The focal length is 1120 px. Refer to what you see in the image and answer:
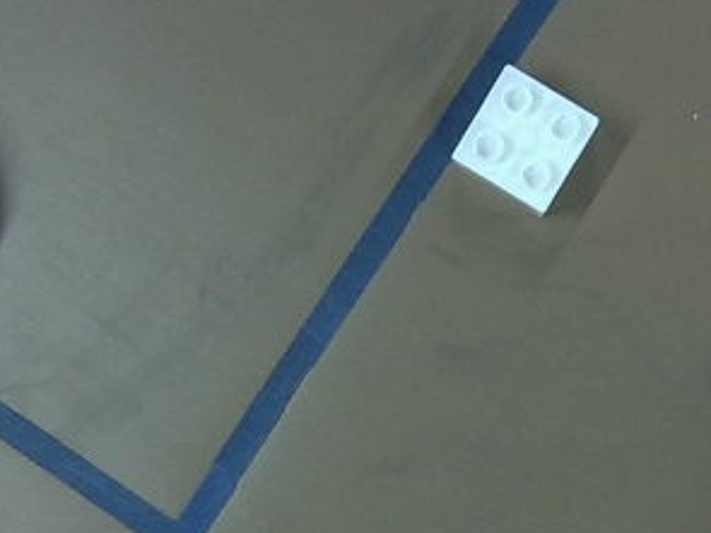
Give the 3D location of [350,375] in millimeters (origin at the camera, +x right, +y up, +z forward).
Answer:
(-1, -34, 347)

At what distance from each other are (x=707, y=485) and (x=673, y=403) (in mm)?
27

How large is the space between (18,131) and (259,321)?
0.315 ft

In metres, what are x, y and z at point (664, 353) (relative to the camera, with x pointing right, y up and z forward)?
(0.094, -0.026, 0.333)

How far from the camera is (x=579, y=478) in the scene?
0.34 m

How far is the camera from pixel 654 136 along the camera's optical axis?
1.100 feet

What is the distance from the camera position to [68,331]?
1.180 feet

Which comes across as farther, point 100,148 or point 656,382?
point 100,148

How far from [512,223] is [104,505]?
15.4cm

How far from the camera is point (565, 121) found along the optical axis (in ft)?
1.05

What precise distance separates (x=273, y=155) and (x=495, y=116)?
0.235 ft

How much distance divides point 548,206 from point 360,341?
71 mm

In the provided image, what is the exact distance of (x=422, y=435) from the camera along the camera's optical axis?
343 millimetres

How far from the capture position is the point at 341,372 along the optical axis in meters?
0.35

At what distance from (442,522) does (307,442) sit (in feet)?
0.16

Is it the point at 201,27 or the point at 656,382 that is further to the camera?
the point at 201,27

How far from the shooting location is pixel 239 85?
1.163ft

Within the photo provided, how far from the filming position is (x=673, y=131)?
0.34 metres

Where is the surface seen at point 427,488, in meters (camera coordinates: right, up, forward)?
(0.022, -0.068, 0.342)

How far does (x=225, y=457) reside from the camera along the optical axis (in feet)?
1.15
